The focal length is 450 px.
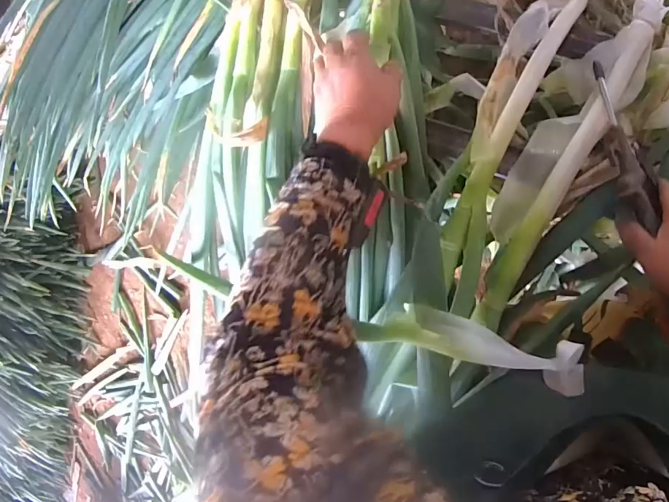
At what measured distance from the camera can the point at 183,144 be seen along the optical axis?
2.223 ft

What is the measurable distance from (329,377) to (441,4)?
476 millimetres

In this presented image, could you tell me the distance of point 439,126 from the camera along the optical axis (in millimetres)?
511

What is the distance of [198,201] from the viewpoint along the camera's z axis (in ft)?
2.13

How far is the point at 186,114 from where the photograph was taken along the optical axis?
65.7 centimetres

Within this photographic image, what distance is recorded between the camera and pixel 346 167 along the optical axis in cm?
36.8

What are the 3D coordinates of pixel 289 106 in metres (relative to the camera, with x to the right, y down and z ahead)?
(-0.064, -0.186, 0.566)

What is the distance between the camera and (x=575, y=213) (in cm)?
43.0

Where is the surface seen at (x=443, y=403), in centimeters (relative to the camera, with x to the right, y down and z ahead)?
(9.1, 13.3, 36.8)

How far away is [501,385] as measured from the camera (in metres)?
0.36

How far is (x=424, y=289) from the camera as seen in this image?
43.0 centimetres

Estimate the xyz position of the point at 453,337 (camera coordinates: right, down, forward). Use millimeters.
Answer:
(103, 77, 383)

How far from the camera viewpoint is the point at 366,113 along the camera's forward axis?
1.263ft
